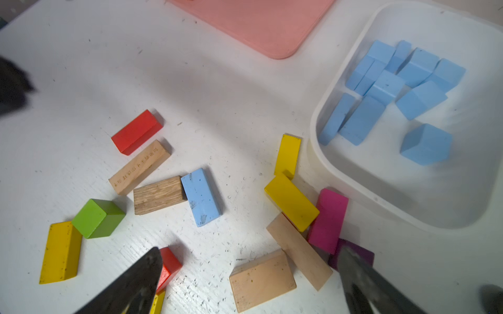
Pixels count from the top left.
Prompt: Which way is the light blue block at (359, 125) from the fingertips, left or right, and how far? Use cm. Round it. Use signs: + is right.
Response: 14

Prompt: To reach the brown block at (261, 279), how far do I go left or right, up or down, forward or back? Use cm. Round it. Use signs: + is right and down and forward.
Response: (1, 9, 4)

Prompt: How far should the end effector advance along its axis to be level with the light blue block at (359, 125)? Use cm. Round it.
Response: 16

